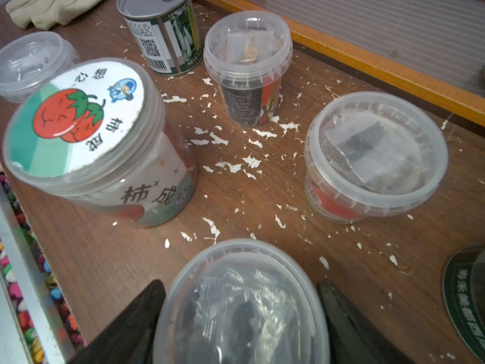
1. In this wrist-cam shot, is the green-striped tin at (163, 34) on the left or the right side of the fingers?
Left
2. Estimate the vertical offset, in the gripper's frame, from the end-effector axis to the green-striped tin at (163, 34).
116 mm up
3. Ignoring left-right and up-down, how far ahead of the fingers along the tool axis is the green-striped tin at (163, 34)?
181 mm
